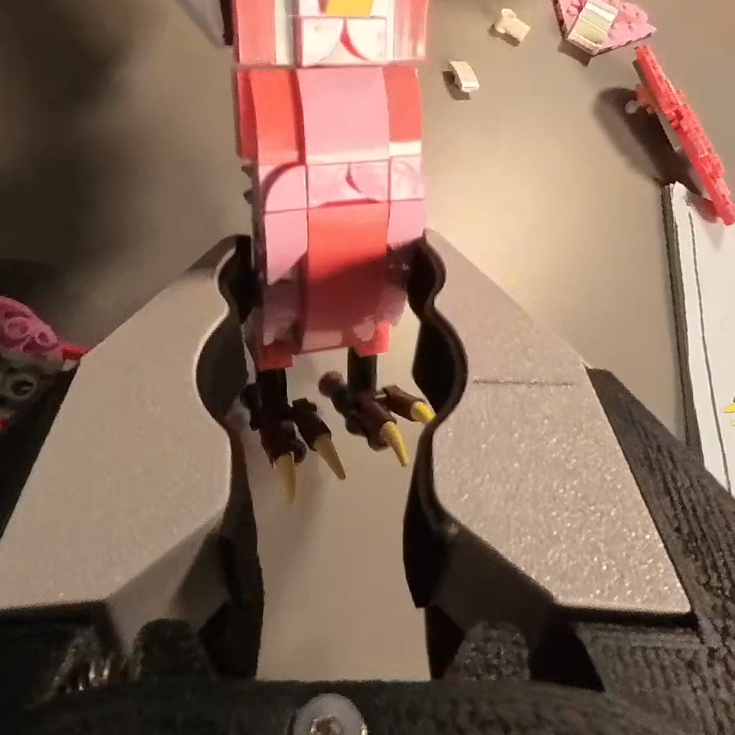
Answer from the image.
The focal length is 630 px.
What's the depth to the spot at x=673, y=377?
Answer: 0.230 m
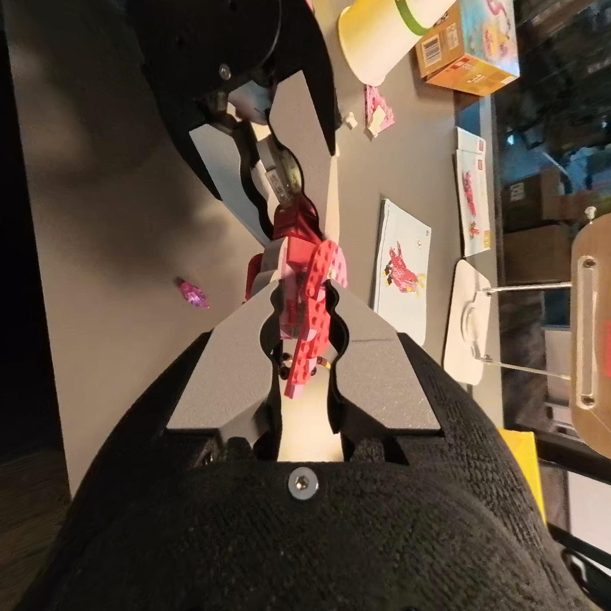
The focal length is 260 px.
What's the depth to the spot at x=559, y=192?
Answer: 2.260 m
